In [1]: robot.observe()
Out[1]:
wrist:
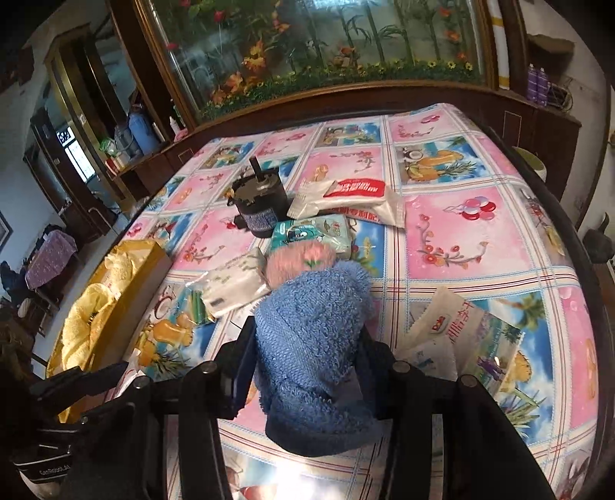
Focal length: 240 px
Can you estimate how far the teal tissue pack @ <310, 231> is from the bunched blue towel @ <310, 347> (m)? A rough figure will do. 0.15 metres
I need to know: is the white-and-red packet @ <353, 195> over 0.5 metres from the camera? nope
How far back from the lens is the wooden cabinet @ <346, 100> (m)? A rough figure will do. 0.95 metres
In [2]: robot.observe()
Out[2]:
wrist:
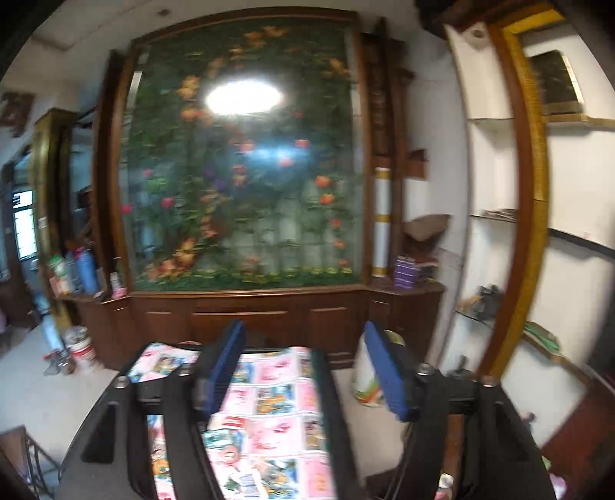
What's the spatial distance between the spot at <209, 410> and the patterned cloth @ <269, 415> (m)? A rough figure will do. 0.66 metres
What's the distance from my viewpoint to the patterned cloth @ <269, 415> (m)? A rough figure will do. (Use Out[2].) 0.58 metres
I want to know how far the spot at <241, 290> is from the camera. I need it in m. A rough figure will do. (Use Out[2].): 1.51 metres
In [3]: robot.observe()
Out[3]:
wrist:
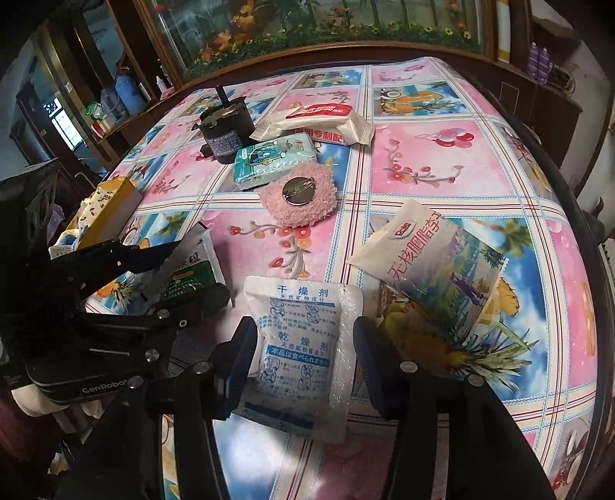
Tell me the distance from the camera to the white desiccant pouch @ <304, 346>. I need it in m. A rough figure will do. 0.12 metres
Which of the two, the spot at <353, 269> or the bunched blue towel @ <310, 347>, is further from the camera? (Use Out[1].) the spot at <353, 269>
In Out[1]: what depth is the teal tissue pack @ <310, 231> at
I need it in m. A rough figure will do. 0.23 metres
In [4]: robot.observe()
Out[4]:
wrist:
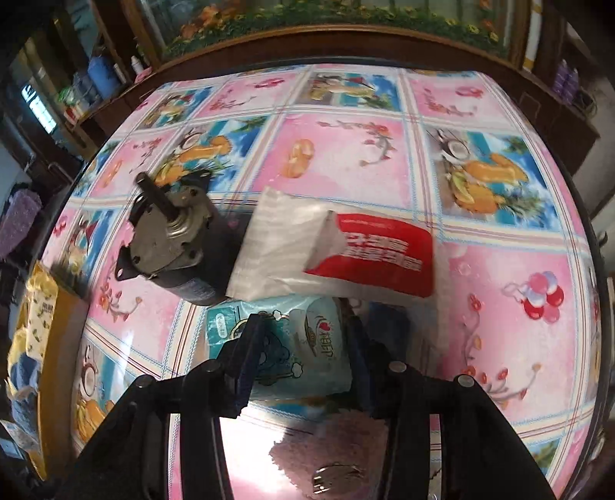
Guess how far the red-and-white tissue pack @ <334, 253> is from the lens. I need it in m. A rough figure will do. 0.11 metres
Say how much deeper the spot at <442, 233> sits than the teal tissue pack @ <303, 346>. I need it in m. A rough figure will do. 0.04 metres
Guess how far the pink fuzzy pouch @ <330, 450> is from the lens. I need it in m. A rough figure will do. 0.10 metres
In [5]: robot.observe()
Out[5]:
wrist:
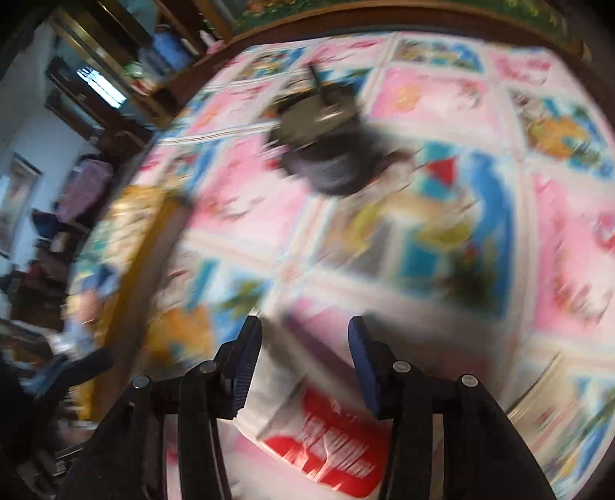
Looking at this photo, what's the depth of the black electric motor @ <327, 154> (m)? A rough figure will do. 0.13 metres
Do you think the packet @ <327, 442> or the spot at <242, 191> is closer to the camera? the packet @ <327, 442>
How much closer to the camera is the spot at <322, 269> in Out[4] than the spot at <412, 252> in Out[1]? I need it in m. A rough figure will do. 0.10 metres
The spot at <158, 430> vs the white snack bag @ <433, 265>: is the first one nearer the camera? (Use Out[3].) yep
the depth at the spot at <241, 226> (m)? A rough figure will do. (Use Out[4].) 0.16 metres
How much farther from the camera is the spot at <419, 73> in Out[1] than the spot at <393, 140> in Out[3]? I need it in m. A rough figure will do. 0.58 metres
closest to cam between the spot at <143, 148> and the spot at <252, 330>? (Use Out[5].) the spot at <252, 330>
